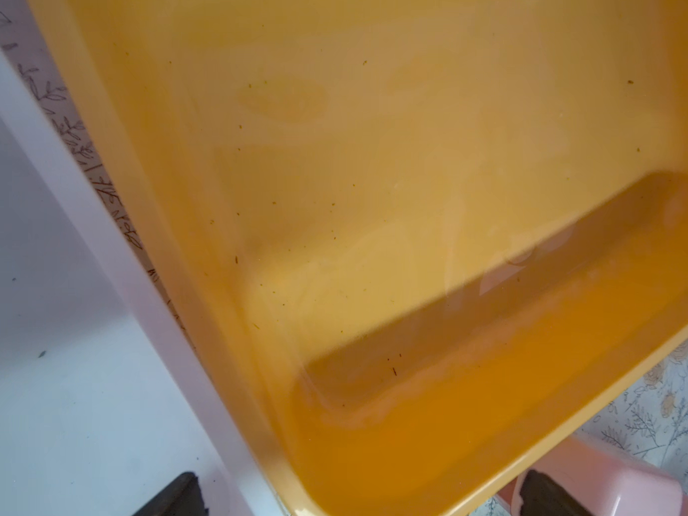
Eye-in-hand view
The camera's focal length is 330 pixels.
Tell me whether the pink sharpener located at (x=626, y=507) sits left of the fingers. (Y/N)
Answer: N
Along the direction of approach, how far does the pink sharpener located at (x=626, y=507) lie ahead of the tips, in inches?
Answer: around 1.4 inches
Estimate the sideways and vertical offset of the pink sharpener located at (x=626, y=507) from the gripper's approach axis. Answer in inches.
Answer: 4.9 inches right, 2.7 inches down
